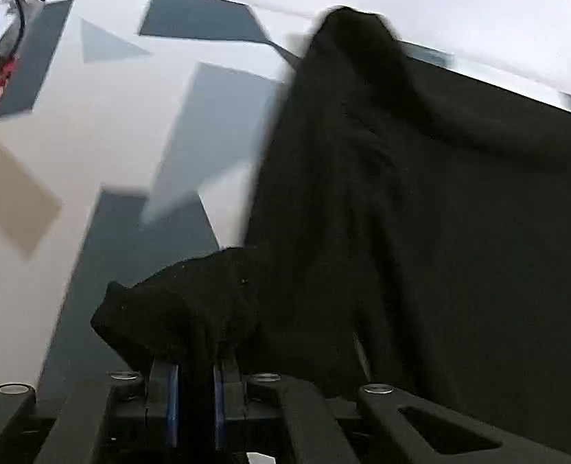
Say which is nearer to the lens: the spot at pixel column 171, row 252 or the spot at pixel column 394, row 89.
spot at pixel column 171, row 252
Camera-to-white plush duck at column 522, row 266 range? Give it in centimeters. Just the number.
not in view
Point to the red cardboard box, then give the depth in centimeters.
red cardboard box not visible
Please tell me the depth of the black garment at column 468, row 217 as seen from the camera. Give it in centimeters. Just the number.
31.7
